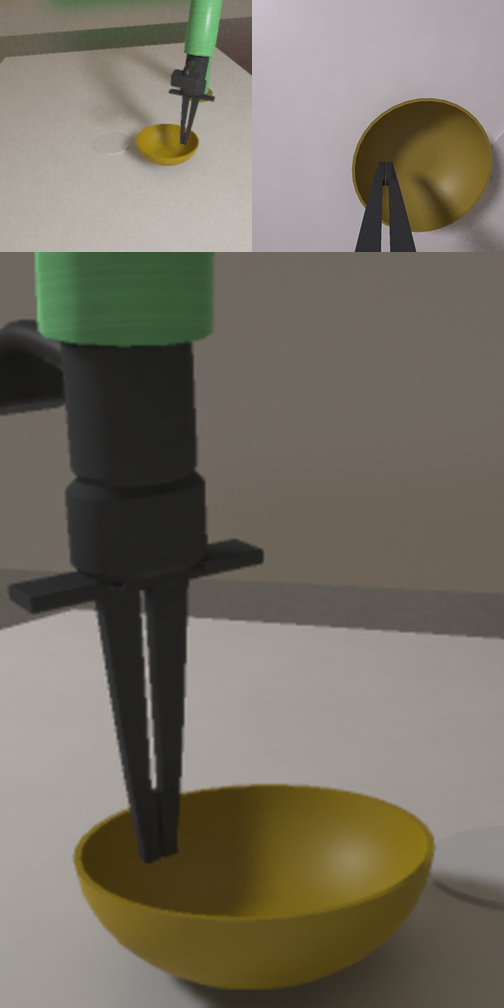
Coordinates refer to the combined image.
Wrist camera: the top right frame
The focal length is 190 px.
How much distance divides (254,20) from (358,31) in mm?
110

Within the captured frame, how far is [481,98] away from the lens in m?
0.231

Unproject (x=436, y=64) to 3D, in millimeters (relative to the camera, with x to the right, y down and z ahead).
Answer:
(71, -74, 221)

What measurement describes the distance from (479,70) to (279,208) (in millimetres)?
310

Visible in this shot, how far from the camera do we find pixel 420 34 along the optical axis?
0.701ft

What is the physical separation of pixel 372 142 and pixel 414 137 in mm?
55

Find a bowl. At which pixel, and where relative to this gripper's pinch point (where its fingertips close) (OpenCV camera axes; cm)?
(426, 160), offset (5.6, 0.6, 5.1)

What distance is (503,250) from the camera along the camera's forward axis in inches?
10.99

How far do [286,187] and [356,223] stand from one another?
0.104 metres

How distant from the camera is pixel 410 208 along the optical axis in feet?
0.755

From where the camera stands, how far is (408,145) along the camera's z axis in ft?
0.772

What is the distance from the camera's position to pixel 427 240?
0.884ft

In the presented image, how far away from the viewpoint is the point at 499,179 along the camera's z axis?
250mm

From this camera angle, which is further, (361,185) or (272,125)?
(272,125)

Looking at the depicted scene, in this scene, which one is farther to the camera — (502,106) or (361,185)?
(502,106)

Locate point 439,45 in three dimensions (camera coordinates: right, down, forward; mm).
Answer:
(73, -95, 217)

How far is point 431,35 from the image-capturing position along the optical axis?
214mm
